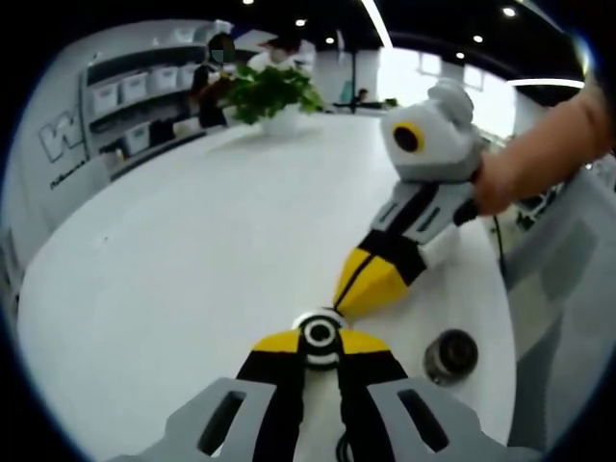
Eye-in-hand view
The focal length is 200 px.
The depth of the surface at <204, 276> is 181 millimeters.
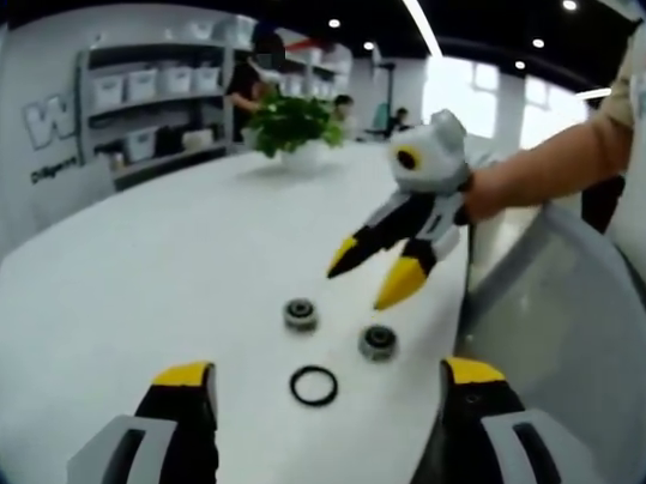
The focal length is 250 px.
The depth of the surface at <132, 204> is 673 millimeters.
